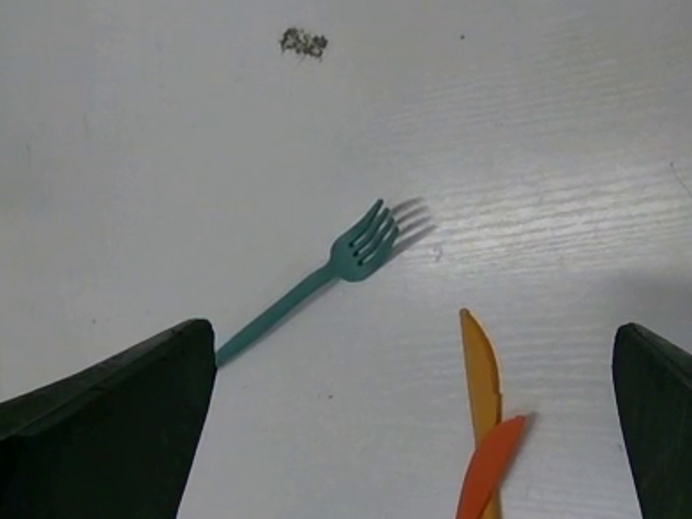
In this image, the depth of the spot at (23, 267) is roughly 49 centimeters.
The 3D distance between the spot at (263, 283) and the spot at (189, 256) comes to 6 centimeters.
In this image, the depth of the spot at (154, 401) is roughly 12 centimeters.
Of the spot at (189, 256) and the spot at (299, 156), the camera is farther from the spot at (189, 256).
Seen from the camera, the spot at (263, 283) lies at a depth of 36 centimeters.
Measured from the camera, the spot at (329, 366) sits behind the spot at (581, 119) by 8 centimeters.
